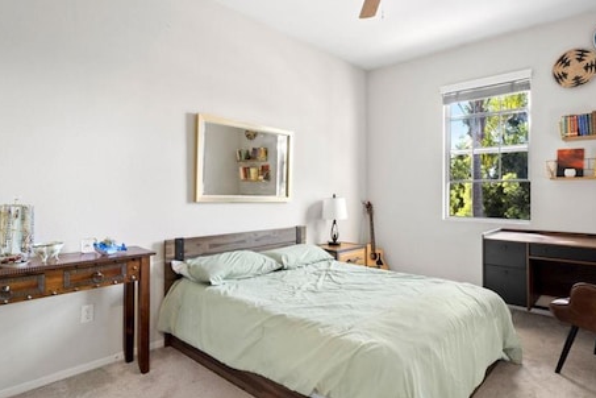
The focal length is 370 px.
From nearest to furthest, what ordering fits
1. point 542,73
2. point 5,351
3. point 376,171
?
point 5,351 < point 542,73 < point 376,171

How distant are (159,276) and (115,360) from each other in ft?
2.10

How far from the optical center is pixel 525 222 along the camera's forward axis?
362 centimetres

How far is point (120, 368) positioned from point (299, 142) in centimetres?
259

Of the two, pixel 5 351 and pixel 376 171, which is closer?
pixel 5 351

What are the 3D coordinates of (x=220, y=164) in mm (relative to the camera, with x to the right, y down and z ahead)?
(-682, -316, 3355)

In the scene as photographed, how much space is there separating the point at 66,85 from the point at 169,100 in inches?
27.2

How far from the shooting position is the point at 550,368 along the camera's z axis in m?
2.34

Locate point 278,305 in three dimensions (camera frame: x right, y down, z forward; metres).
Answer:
(-0.11, 0.63, 2.21)

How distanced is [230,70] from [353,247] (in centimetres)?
226

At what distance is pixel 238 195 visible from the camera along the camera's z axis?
11.4 ft

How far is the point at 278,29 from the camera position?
3.77 m

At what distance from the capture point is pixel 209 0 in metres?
3.25

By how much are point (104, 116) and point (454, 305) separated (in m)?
2.65

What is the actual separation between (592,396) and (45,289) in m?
3.18

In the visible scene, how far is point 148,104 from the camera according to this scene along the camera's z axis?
9.56ft

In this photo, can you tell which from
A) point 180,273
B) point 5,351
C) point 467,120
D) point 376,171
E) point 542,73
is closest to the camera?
point 5,351

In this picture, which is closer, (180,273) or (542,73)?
(180,273)

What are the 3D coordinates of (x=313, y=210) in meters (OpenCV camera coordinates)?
(0.20, 0.13, 4.22)

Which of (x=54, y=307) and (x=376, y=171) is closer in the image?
(x=54, y=307)

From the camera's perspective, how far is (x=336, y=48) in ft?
13.8

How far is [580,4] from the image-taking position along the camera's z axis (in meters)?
3.01

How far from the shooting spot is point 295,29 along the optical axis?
3757 millimetres
